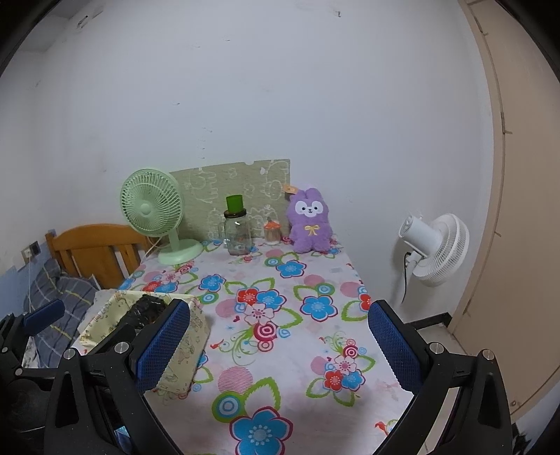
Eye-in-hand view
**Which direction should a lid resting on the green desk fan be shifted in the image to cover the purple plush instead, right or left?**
Right

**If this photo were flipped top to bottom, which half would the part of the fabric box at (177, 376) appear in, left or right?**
Left

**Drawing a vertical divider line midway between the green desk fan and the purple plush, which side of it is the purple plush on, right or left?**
Right

